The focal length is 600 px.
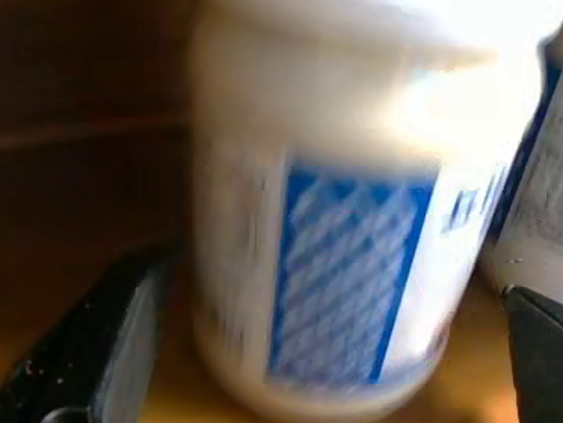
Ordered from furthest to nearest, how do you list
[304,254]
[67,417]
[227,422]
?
[227,422] → [304,254] → [67,417]

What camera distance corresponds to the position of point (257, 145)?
0.084 meters

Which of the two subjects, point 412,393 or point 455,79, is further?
point 412,393

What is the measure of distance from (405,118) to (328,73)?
12mm

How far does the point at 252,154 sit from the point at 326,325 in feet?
0.104

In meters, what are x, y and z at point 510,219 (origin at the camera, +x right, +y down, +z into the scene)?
(0.054, 0.002, 0.137)

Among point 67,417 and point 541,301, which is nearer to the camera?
point 67,417

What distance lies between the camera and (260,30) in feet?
0.260

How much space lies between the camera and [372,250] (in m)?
0.088

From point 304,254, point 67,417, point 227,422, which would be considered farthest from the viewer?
point 227,422

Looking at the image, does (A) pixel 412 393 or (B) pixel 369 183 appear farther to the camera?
(A) pixel 412 393

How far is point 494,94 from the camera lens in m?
0.084

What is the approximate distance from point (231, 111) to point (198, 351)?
0.197 ft

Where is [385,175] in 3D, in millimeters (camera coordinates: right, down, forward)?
(14, -5, 81)

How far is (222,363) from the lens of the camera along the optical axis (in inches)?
4.46

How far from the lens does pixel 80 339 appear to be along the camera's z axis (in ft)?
0.261

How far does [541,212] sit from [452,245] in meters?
0.048

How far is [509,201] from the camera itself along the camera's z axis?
13.6 centimetres

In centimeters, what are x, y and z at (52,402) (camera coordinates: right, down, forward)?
(-2.7, 2.3, 7.0)

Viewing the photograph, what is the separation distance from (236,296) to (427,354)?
0.039 m

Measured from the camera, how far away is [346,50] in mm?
75

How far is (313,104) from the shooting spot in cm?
7.8
